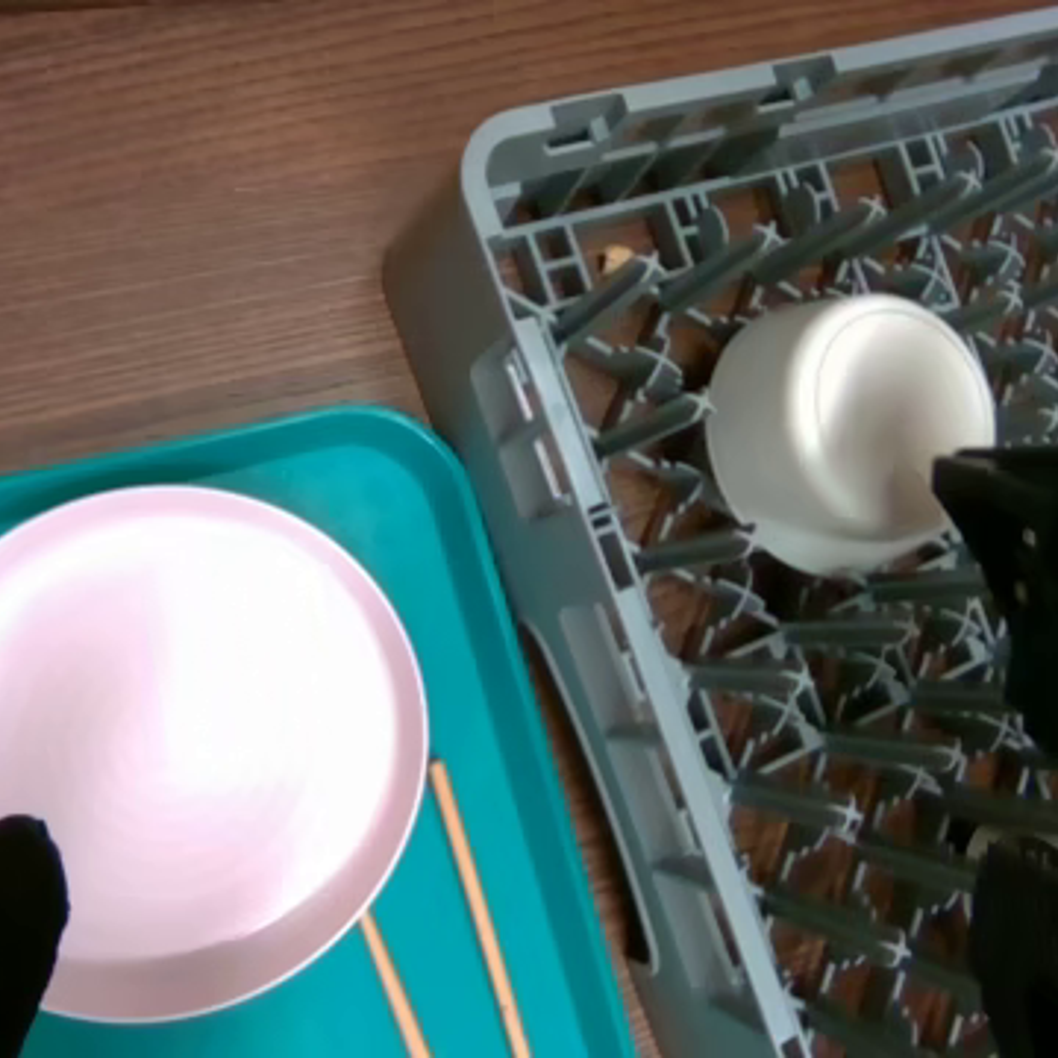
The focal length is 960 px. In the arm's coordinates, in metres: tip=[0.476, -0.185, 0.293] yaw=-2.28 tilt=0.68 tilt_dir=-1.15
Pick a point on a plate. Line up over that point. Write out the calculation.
Plate: pixel (154, 692)
Going straight down, the gripper lands at: (267, 724)
Gap right in the image ~ -0.042 m
Gap up in the image ~ 0.012 m
Image right, in the arm's axes = (cos(yaw), sin(yaw)) = (cos(-2.28), sin(-2.28)) = (-0.651, -0.759)
Image up, in the arm's axes = (-sin(yaw), cos(yaw)) = (0.759, -0.651)
Move = gap right * image right + gap up * image up = -0.042 * (-0.651, -0.759) + 0.012 * (0.759, -0.651) = (0.036, 0.024) m
Target = tip + move = (0.476, -0.185) + (0.036, 0.024) = (0.512, -0.161) m
Length of the move = sqrt(0.036**2 + 0.024**2) = 0.043 m
Lined up already (within 0.02 m)? 0.043 >= 0.02, so no
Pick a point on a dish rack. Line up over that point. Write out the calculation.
Dish rack: pixel (592, 230)
Going straight down, the gripper lands at: (267, 724)
Gap right in the image ~ 0.129 m
Gap up in the image ~ 0.218 m
Image right, in the arm's axes = (cos(yaw), sin(yaw)) = (cos(-2.28), sin(-2.28)) = (-0.651, -0.759)
Image up, in the arm's axes = (-sin(yaw), cos(yaw)) = (0.759, -0.651)
Move = gap right * image right + gap up * image up = 0.129 * (-0.651, -0.759) + 0.218 * (0.759, -0.651) = (0.081, -0.240) m
Target = tip + move = (0.476, -0.185) + (0.081, -0.240) = (0.557, -0.425) m
Length of the move = sqrt(0.081**2 + (-0.240)**2) = 0.253 m
Lined up already (within 0.02 m)? 0.253 >= 0.02, so no
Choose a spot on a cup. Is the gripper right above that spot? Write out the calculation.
Cup: pixel (847, 395)
Going straight down, the gripper lands at: (267, 724)
Gap right in the image ~ 0.195 m
Gap up in the image ~ 0.123 m
Image right, in the arm's axes = (cos(yaw), sin(yaw)) = (cos(-2.28), sin(-2.28)) = (-0.651, -0.759)
Image up, in the arm's axes = (-sin(yaw), cos(yaw)) = (0.759, -0.651)
Move = gap right * image right + gap up * image up = 0.195 * (-0.651, -0.759) + 0.123 * (0.759, -0.651) = (-0.034, -0.228) m
Target = tip + move = (0.476, -0.185) + (-0.034, -0.228) = (0.442, -0.413) m
Length of the move = sqrt((-0.034)**2 + (-0.228)**2) = 0.231 m
Lined up (within 0.02 m)? 0.231 >= 0.02, so no
